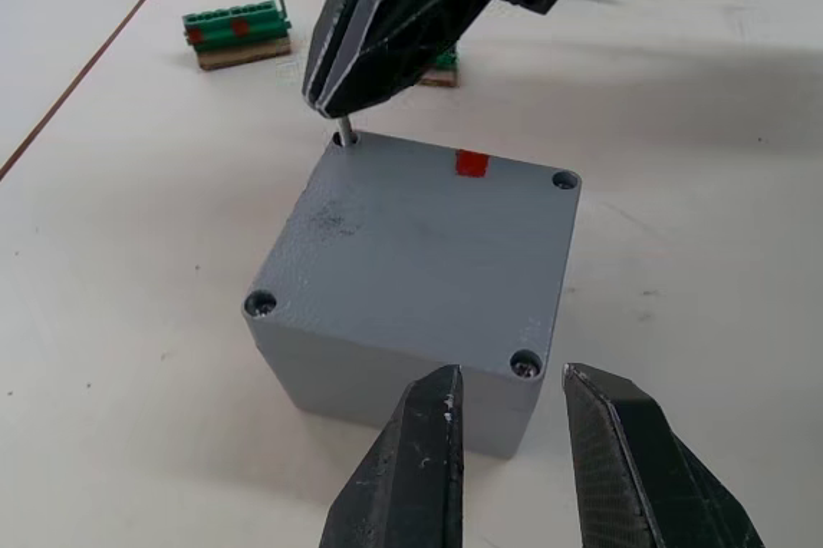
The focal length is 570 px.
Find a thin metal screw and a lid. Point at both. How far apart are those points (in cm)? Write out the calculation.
Thin metal screw: at (342, 135), depth ~ 16.4 cm
Lid: at (418, 238), depth ~ 14.8 cm
Gap in the image plane ~ 4.1 cm
Depth gap = 16.4 - 14.8 = 1.6 cm
Straight-line distance = sqrt(gap in the image plane**2 + depth gap**2) = sqrt(4.1**2 + 1.6**2) = 4.4 cm
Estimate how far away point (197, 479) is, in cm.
17.1
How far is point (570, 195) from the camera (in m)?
0.159
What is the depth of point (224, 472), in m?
0.172
